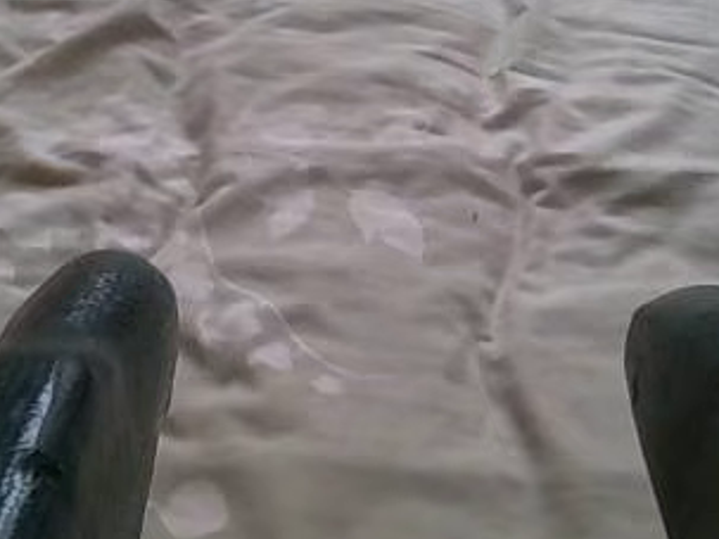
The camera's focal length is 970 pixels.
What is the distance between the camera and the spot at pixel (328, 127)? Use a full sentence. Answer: The spot at pixel (328, 127) is at a depth of 0.43 meters.
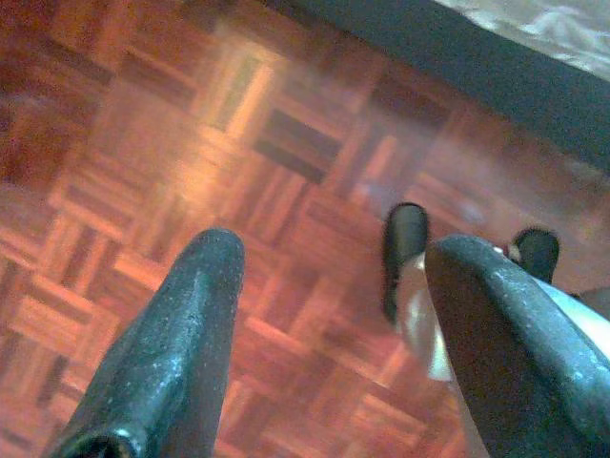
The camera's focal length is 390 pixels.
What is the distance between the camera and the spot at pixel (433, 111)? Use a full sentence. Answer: The spot at pixel (433, 111) is at a depth of 0.60 meters.
